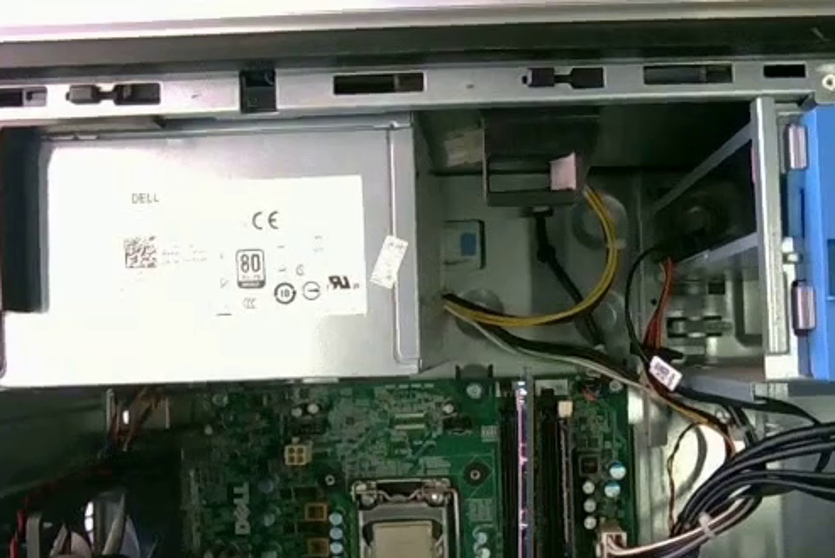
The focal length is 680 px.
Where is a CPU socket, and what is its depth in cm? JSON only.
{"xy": [407, 536], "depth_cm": 33.9}
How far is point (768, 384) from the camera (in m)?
0.209
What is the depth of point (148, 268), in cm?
20.7
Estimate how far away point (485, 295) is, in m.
0.358
